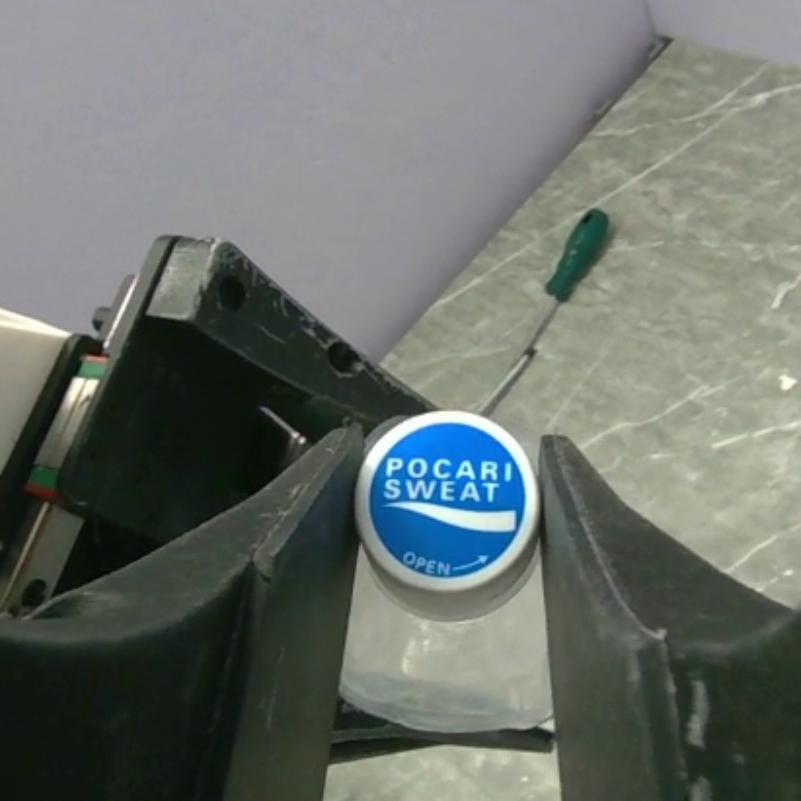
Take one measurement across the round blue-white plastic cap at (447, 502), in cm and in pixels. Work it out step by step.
Actual size: about 3.2 cm
Edges: (447, 412), (447, 618)
Size in the image = 618 - 412 = 206 px
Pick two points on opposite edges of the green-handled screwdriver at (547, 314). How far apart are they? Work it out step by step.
Actual size: about 17.5 cm
Edges: (509, 390), (602, 210)
Size in the image = sqrt((602 - 509)^2 + (390 - 210)^2) = 203 px
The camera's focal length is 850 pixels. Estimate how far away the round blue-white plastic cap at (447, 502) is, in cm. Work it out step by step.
Distance from the camera = focal length * actual size / size in the image = 850 * 3.2 / 206 = 13.2 cm
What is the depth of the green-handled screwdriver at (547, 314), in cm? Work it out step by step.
Distance from the camera = focal length * actual size / size in the image = 850 * 17.5 / 203 = 73.3 cm
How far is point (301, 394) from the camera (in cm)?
19.4
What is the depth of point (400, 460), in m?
0.133
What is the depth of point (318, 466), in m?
0.123
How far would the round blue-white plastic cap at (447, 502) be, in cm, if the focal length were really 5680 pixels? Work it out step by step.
Distance from the camera = focal length * actual size / size in the image = 5680 * 3.2 / 206 = 88.2 cm
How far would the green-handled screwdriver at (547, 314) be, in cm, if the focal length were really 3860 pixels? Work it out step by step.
Distance from the camera = focal length * actual size / size in the image = 3860 * 17.5 / 203 = 332.8 cm
